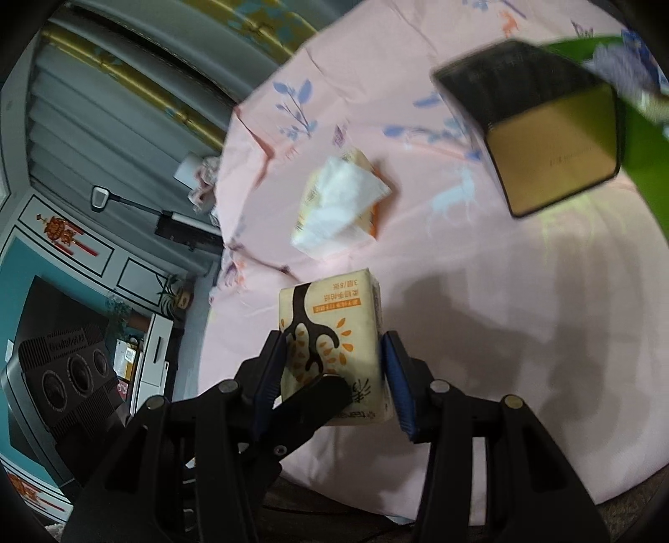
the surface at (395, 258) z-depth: 0.243m
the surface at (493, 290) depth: 0.162m
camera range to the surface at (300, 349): 0.116m
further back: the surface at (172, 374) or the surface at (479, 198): The surface at (172, 374)
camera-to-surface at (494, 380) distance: 0.135m
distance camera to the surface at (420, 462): 0.138m
